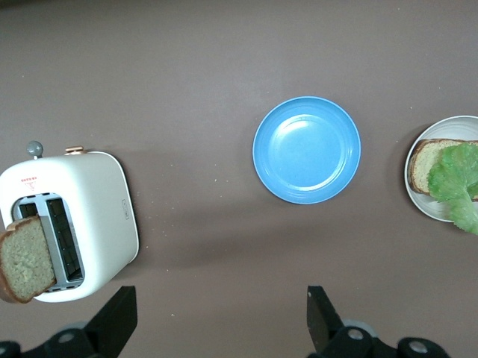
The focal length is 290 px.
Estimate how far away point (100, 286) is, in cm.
44.7
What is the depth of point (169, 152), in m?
0.563
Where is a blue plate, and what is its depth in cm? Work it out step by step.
Pixel: (306, 148)
Endpoints: (268, 188), (345, 111)
Size in pixels = √((345 - 268)² + (188 - 111)²) = 109 px
Actual size ≈ 19.8 cm
Depth = focal length · actual size / size in pixels = 290 · 19.8 / 109 = 52.7 cm
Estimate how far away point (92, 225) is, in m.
0.428
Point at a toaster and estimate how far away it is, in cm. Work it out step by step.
Pixel: (77, 192)
Endpoints: (53, 156), (87, 295)
Size in pixels = √((87 - 53)² + (295 - 156)²) = 143 px
Actual size ≈ 21.4 cm
Depth = focal length · actual size / size in pixels = 290 · 21.4 / 143 = 43.4 cm
